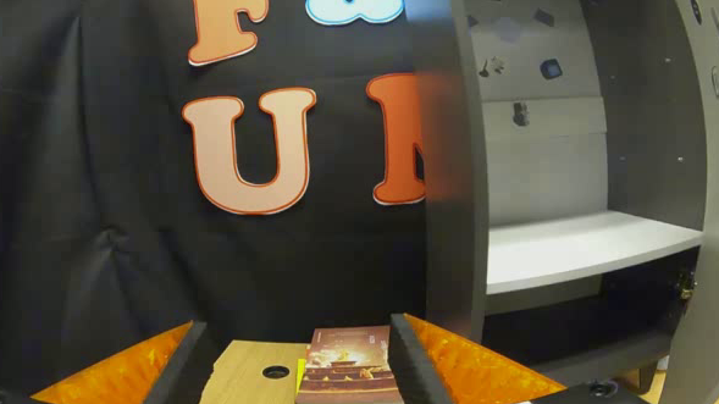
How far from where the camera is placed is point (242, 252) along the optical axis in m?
0.926

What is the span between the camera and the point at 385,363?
2.014 ft

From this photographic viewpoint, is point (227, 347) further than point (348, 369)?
Yes

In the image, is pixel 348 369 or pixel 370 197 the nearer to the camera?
pixel 348 369

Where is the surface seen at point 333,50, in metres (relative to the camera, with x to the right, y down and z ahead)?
(-0.052, -0.401, 0.850)

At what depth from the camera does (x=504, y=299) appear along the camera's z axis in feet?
2.283

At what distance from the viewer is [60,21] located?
0.714 m

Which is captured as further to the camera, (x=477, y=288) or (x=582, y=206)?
(x=582, y=206)

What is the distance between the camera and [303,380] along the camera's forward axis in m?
0.568

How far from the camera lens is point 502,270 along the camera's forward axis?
449 millimetres

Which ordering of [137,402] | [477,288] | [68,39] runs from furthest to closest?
[68,39] > [477,288] > [137,402]

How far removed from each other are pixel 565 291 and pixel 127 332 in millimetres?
1036

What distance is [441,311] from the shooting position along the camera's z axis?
59.4 centimetres

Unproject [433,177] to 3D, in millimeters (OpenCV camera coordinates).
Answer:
(121, -42, 624)

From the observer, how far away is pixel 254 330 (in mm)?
971

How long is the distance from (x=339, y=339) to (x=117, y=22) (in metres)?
1.075

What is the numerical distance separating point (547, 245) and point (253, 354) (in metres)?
0.705

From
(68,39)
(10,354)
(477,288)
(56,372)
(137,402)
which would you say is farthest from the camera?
(68,39)

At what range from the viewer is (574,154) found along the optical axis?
2.205 ft

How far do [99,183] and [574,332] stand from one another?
112.6 centimetres

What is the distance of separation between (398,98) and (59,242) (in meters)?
0.897

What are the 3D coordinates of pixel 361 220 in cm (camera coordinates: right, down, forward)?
(0.7, 4.8, 88.9)

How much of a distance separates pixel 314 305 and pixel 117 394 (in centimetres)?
88.2
